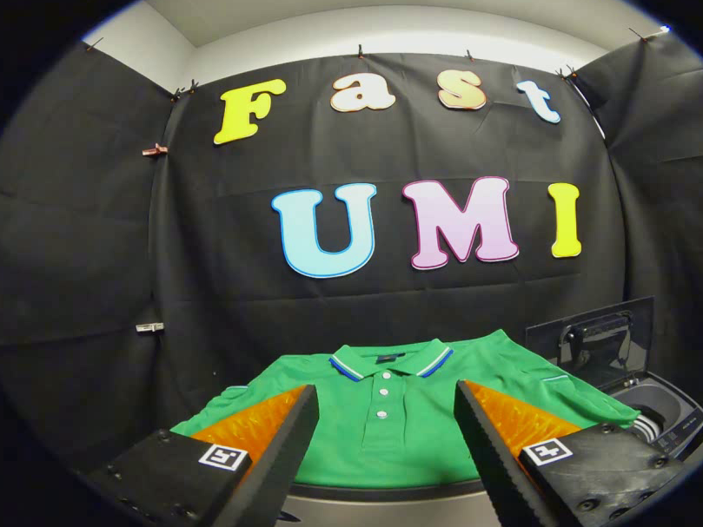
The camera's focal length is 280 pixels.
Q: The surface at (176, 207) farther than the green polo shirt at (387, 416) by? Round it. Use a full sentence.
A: The distance from the camera to the surface at (176, 207) exceeds that to the green polo shirt at (387, 416) by 26 in.
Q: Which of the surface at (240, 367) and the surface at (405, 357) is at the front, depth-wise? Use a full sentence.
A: When the surface at (240, 367) and the surface at (405, 357) are compared by distance to the camera, the closer is the surface at (405, 357).
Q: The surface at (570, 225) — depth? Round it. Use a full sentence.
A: Seen from the camera, the surface at (570, 225) lies at a depth of 31 in.
